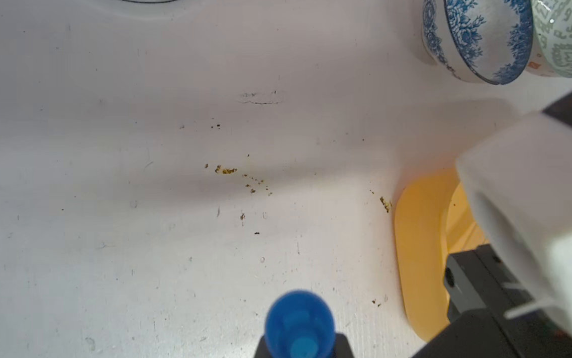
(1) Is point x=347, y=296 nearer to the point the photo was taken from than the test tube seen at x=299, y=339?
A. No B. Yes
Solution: A
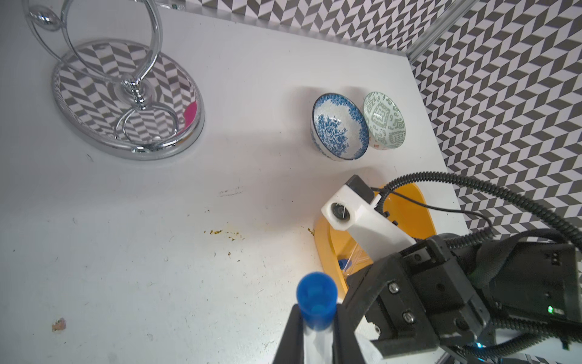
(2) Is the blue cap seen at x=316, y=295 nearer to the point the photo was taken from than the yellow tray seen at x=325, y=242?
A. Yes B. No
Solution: A
